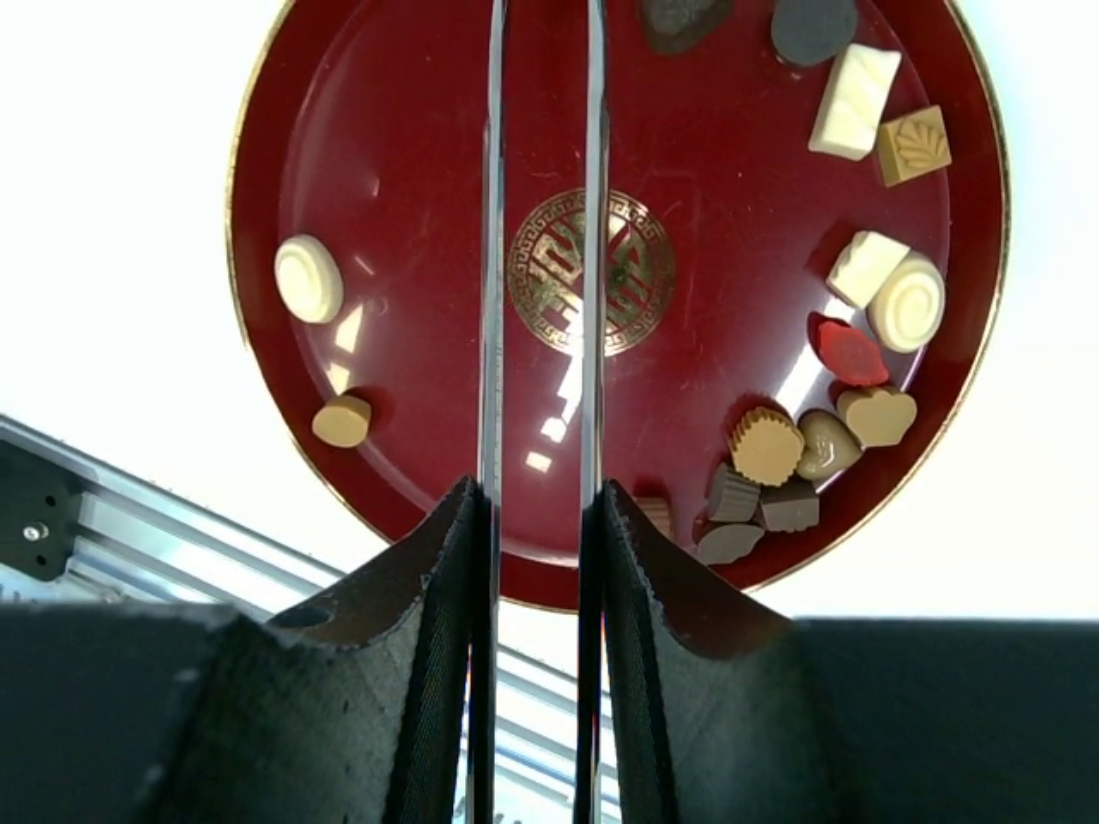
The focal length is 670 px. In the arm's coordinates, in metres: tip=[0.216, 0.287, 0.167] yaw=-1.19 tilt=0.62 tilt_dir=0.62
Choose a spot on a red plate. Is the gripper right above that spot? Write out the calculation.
Red plate: pixel (414, 206)
Where the gripper would land: (603, 360)
Error right in the image ≈ -0.082 m
Error up in the image ≈ 0.064 m
Image right, in the arm's axes = (cos(yaw), sin(yaw)) = (cos(-1.19), sin(-1.19)) = (0.372, -0.928)
Image up, in the arm's axes = (-sin(yaw), cos(yaw)) = (0.928, 0.372)
Move = error right × image right + error up × image up = -0.082 × (0.372, -0.928) + 0.064 × (0.928, 0.372) = (0.029, 0.100) m
Goal = tip + move = (0.216, 0.287) + (0.029, 0.100) = (0.245, 0.387) m
Length of the move = √(0.029² + 0.100²) = 0.104 m
Lined up (within 0.02 m)? 0.104 ≥ 0.02, so no
